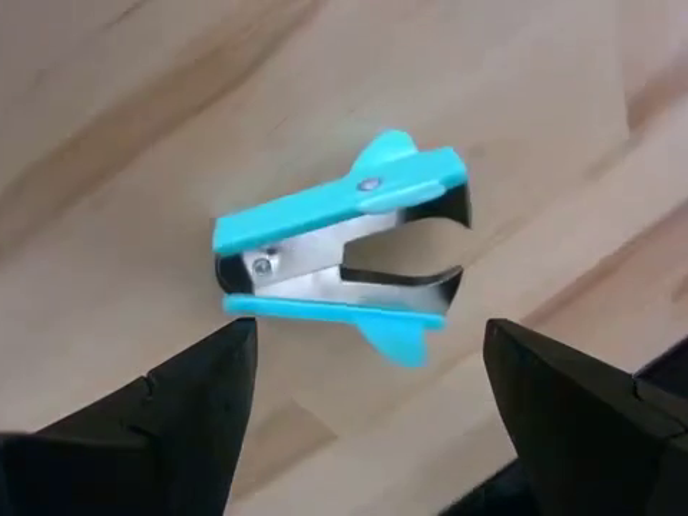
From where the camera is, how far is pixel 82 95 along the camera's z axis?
79mm

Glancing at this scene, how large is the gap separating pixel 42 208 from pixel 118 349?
40 mm

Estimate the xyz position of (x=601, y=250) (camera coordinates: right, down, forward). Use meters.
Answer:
(0.092, -0.003, 0.168)

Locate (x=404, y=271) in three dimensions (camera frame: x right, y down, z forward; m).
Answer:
(0.017, 0.004, 0.135)

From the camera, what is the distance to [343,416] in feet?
0.534

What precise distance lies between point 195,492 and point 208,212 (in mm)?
57

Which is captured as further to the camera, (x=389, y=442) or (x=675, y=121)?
(x=389, y=442)

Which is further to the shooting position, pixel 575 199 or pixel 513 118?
pixel 575 199

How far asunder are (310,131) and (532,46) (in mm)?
57

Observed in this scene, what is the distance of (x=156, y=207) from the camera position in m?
0.096

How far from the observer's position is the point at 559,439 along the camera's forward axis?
0.251ft

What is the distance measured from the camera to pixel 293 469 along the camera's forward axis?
0.169 m

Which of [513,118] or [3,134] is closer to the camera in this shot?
[3,134]

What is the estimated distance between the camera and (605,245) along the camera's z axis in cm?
16.8

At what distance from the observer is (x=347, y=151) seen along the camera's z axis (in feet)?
0.349

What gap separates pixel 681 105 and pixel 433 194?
0.101 m

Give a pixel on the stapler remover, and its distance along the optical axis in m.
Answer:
(341, 240), 0.098 m

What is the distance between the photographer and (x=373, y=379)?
15.7 cm
